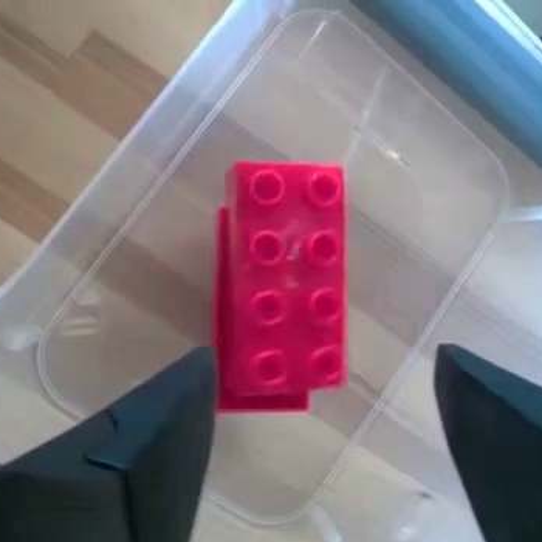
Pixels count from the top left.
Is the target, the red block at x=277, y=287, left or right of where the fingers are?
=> Left!
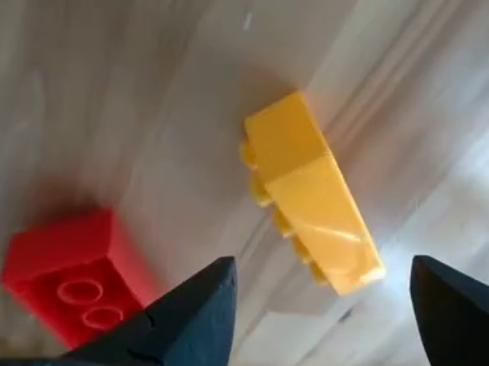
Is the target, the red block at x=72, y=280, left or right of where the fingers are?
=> Left!
